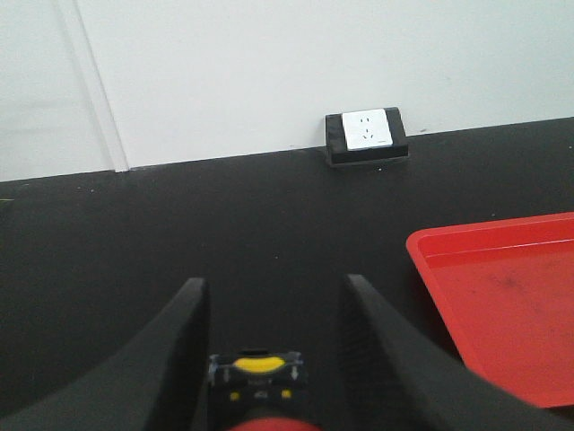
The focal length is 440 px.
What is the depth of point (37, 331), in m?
0.556
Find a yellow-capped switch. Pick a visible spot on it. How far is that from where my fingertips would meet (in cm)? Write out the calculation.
Where the fingertips would meet: pixel (278, 306), depth ≈ 12.0 cm
Yellow-capped switch: pixel (257, 365), depth ≈ 10.4 cm
Ahead = object depth - fingertip depth = 10.4 - 12.0 = -1.6 cm
Right of the fingertips ≈ -0.5 cm
Down from the fingertips ≈ 1.0 cm
Distance = sqrt(ahead^2 + right^2 + down^2) = sqrt((-1.6)^2 + (-0.5)^2 + 1.0^2) = 2.0 cm
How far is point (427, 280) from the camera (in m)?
0.514
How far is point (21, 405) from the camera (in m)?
0.467
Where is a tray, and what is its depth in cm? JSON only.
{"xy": [499, 277], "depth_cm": 54.8}
